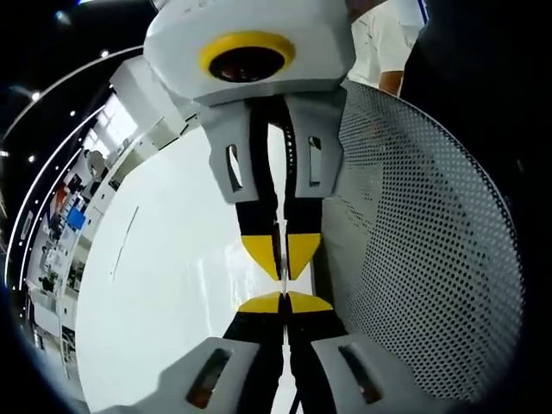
Along the optical axis, the spot at [168, 246] is offset behind the glossy white table @ [172, 285] by 2.5 inches.
Along the optical axis, the spot at [156, 262] is offset behind the spot at [251, 112] by 8.8 inches.
Along the optical axis, the spot at [159, 102] is offset behind the spot at [225, 127] by 110.2 inches.
